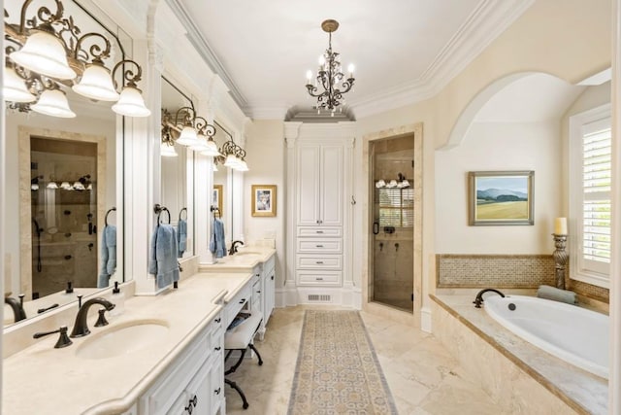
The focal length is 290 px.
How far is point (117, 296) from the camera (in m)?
1.59
